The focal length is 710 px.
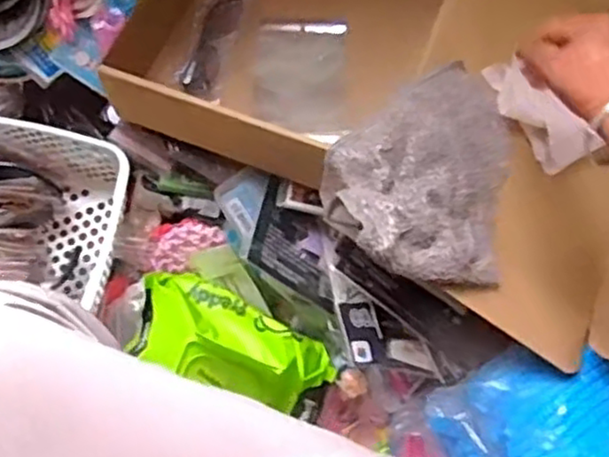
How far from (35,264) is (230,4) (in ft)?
1.160

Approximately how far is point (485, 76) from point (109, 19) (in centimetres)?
35.4

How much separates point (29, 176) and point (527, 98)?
20.21 inches

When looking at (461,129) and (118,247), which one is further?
(118,247)

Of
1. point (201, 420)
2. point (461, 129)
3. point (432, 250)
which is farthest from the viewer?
point (461, 129)

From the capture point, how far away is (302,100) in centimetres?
71.5

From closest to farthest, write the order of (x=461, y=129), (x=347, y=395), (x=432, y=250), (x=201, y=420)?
(x=201, y=420) < (x=432, y=250) < (x=461, y=129) < (x=347, y=395)

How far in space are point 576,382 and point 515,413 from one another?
0.058m

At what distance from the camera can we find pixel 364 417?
0.736m

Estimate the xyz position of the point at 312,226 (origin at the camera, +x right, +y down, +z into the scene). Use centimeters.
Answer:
(0.7, -0.2, 69.3)

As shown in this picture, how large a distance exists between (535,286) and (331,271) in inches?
7.19

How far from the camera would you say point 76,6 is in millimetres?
693

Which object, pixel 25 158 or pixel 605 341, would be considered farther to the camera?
pixel 25 158

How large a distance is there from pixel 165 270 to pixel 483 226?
1.046 feet

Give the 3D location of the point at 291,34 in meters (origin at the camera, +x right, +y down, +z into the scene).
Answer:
(-0.015, -0.205, 0.740)

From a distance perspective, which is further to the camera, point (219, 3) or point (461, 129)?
point (219, 3)

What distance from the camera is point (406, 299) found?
0.677 meters

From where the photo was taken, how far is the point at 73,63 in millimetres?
704

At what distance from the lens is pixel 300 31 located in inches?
29.11

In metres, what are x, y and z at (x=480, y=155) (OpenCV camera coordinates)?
(0.151, -0.064, 0.623)

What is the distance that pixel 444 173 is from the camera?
0.603m

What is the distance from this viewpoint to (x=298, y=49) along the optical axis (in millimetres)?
737

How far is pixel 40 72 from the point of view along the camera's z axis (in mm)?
692
